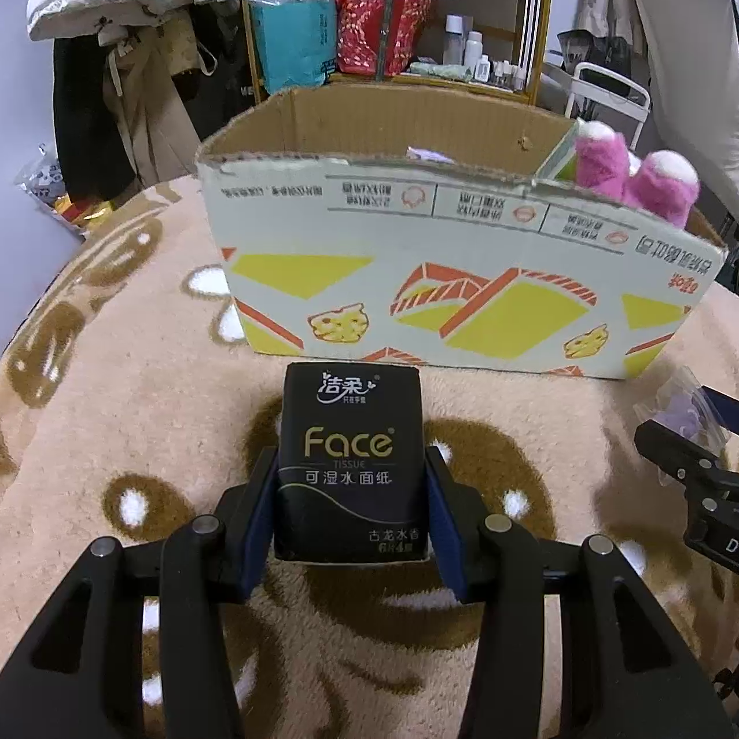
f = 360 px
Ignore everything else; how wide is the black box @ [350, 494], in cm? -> 4
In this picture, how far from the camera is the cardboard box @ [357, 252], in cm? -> 13
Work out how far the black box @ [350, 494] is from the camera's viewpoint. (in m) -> 0.10
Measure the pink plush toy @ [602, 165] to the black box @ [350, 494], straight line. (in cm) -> 17
